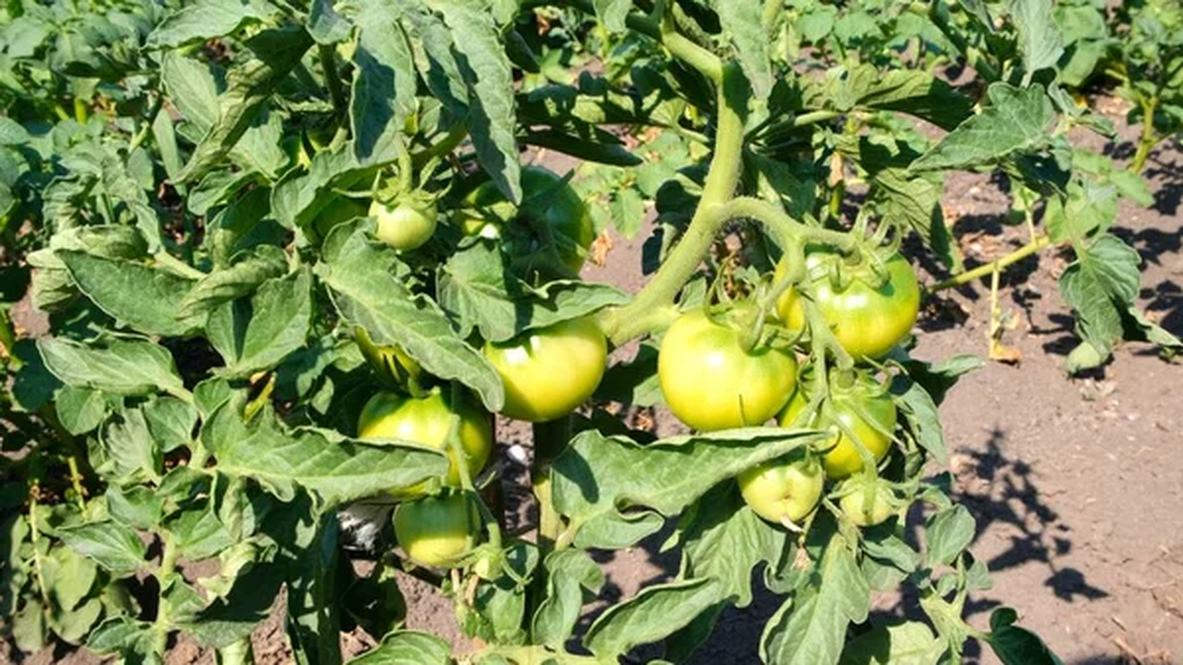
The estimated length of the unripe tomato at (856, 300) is 63 mm.
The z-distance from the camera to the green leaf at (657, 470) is 748 mm.
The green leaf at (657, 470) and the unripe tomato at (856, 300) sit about 117 mm from each other.
